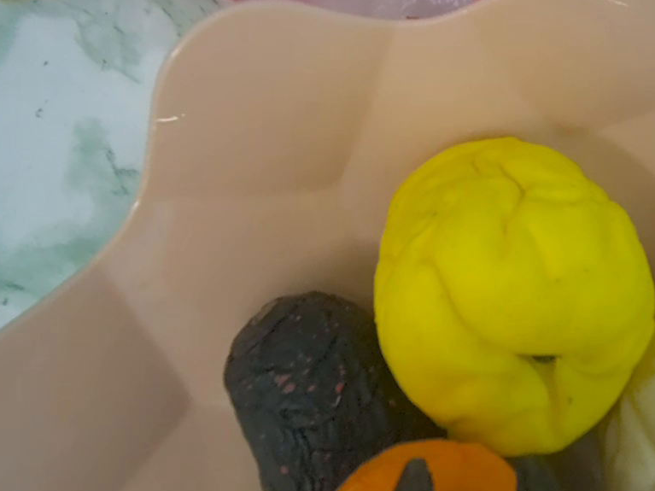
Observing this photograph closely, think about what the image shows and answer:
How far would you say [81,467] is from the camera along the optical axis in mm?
161

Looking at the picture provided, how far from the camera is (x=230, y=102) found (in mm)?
139

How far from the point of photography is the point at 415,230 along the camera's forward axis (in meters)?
0.124

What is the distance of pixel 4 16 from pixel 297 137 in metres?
0.120

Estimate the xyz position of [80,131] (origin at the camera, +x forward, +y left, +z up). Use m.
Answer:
(0.208, 0.076, 0.036)

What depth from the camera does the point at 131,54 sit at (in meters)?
0.204

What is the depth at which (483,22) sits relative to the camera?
0.133 meters

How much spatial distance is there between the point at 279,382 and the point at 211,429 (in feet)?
0.156

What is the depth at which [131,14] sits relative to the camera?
0.667 feet

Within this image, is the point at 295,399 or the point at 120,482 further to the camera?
the point at 120,482

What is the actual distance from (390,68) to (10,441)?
114 millimetres

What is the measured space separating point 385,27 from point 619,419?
4.14 inches

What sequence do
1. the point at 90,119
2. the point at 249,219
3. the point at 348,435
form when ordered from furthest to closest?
the point at 90,119
the point at 249,219
the point at 348,435

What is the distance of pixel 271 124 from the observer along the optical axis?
0.146 m

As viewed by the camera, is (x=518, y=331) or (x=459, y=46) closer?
(x=518, y=331)

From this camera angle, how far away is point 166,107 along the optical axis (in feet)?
0.443

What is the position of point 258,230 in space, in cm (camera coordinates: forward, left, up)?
(16.7, 1.7, 0.5)

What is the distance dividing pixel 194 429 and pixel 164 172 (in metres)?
0.071

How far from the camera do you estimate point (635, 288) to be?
116mm

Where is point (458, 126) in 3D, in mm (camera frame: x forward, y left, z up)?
(156, -37, 31)

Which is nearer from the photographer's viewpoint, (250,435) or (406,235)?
(406,235)

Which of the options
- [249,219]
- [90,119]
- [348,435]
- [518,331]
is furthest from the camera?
[90,119]

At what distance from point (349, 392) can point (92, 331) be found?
6.2 centimetres
